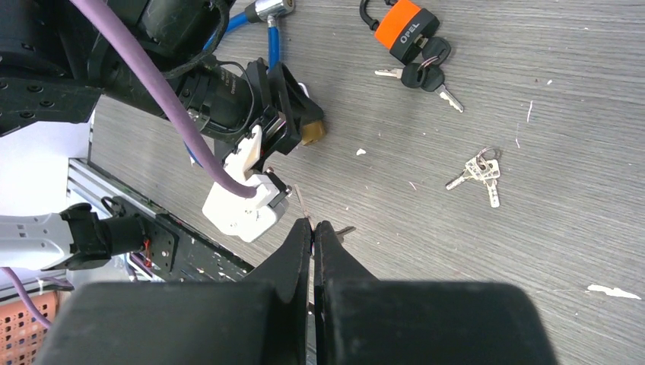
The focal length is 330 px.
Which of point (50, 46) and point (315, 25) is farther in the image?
point (315, 25)

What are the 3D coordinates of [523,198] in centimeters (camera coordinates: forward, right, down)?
(27.2, 17.1, 1.0)

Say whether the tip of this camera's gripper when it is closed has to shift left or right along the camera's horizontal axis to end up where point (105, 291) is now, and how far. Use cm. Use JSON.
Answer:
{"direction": "left", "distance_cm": 1.9}

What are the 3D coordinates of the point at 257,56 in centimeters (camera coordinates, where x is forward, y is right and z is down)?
(41.5, -7.7, -16.4)

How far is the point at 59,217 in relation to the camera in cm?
45.5

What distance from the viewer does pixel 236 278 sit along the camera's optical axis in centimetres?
46.4

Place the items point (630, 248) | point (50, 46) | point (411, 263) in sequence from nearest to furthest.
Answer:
point (50, 46) < point (630, 248) < point (411, 263)

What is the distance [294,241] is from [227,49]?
405 millimetres

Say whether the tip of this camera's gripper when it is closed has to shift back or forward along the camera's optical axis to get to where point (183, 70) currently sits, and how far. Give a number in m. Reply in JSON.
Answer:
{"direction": "forward", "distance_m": 0.058}

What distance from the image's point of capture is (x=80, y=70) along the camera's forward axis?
0.596 feet

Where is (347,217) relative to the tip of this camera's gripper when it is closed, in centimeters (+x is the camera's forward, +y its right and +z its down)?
(21.3, 3.5, 1.6)

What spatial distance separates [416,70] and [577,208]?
0.570ft

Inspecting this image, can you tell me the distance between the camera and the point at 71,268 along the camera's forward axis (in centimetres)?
46.9

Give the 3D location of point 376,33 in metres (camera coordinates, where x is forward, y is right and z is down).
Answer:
(0.312, 0.055, -0.145)

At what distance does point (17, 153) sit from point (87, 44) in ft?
2.197

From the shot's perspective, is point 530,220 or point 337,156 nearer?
point 530,220

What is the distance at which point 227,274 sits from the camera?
0.474 m

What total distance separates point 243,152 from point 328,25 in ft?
0.639

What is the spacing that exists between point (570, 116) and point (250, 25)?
360 mm

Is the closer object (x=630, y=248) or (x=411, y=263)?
(x=630, y=248)

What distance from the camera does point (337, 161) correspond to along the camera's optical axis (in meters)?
0.364

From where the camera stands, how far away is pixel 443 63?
0.975 feet

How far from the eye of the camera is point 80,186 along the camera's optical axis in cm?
70.8

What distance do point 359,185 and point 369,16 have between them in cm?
17.1

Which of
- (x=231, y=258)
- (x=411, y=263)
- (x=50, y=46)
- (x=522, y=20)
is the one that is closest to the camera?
(x=50, y=46)

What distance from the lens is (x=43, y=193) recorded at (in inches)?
27.88

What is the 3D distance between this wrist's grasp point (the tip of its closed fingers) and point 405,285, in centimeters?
11.6
